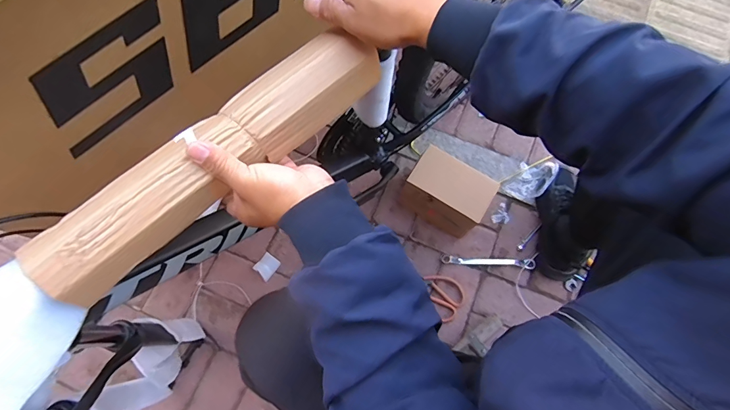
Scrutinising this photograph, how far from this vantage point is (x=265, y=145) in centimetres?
42.2

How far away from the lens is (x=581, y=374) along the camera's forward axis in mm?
262

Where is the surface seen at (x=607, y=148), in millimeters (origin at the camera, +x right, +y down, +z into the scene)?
(192, -45, 317)

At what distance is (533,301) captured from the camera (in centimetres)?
92.5

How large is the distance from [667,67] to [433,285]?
2.333 ft

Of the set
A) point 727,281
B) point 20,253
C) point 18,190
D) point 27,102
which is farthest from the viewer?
point 18,190

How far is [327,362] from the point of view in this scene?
36.1 centimetres

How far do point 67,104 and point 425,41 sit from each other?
1.699 feet

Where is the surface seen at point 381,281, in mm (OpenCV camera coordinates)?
(14, 66, 346)

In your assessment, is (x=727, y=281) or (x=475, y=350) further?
(x=475, y=350)

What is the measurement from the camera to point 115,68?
58.8 centimetres

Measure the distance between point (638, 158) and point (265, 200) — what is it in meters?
0.30

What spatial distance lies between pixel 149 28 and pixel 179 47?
64 millimetres

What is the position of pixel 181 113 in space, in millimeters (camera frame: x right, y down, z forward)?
(-329, -164, 717)

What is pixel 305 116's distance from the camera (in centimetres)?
44.0

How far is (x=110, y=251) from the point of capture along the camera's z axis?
36.0 centimetres

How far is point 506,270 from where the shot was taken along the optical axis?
0.95 metres

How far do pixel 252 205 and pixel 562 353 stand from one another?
28.5cm

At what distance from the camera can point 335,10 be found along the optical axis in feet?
1.33

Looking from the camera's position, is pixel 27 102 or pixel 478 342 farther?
pixel 478 342

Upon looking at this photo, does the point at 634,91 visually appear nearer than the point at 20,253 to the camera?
Yes

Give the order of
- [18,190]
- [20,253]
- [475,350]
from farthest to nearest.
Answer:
[475,350]
[18,190]
[20,253]

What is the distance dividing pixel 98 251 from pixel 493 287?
808 mm
